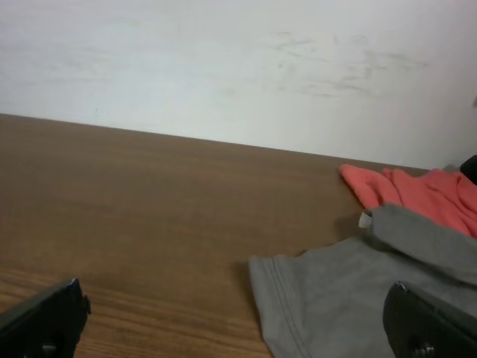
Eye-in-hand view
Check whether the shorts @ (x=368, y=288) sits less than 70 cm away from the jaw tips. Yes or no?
yes

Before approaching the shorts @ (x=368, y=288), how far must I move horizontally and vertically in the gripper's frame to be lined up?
right: 13.8 cm / down: 17.2 cm

